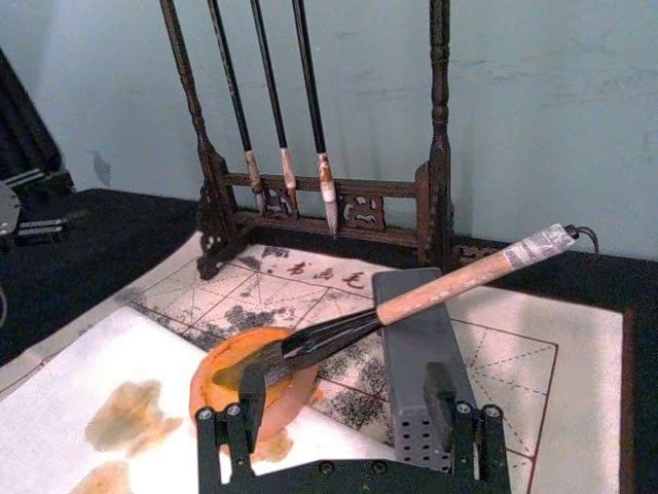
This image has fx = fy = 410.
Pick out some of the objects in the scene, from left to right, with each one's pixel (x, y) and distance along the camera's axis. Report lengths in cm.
1. white paper sheet: [43, 447], 29.2 cm
2. dark wooden brush stand: [226, 227], 47.0 cm
3. orange paint dish: [285, 399], 27.5 cm
4. wooden handle paintbrush: [289, 177], 38.0 cm
5. wooden handle paintbrush: [307, 347], 27.1 cm
6. wooden handle paintbrush: [328, 191], 36.2 cm
7. gray rectangular box: [409, 344], 23.9 cm
8. calligraphy practice mat: [553, 368], 28.1 cm

